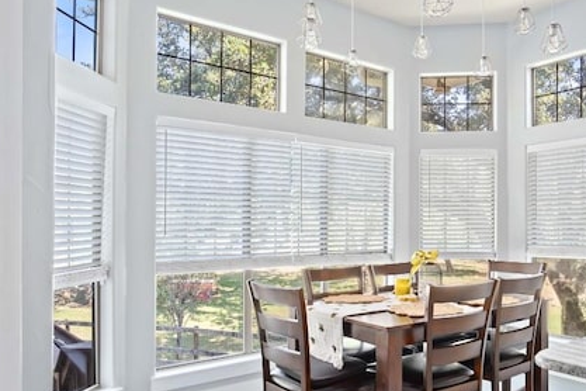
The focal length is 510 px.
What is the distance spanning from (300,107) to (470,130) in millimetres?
1715

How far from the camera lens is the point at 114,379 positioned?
3.23 m

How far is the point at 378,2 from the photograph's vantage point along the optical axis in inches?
168

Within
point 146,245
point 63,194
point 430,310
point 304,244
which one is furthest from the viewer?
point 304,244

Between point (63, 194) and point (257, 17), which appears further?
point (257, 17)

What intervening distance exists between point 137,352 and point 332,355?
1570 mm

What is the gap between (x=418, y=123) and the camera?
4.71 meters

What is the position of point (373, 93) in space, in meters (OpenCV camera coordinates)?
(0.74, -0.93, 4.64)

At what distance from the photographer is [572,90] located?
13.7ft

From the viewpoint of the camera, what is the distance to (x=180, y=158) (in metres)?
3.58

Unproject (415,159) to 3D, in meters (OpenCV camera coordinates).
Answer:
(1.15, -0.34, 4.68)

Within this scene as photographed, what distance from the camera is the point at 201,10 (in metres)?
3.74

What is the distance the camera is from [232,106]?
12.5 feet

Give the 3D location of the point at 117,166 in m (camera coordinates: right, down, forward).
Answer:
(-1.07, -0.17, 3.28)

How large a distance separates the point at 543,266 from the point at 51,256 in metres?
2.66

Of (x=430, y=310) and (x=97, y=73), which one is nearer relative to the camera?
(x=430, y=310)

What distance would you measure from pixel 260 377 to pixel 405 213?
1.94 metres

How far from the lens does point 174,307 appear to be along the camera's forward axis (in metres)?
3.63

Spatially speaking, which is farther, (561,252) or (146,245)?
(561,252)

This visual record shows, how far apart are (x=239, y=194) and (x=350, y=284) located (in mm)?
1463

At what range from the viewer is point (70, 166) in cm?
292

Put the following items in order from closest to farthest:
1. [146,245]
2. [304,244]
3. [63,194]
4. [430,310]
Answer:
[430,310] → [63,194] → [146,245] → [304,244]

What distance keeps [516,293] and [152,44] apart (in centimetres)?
276
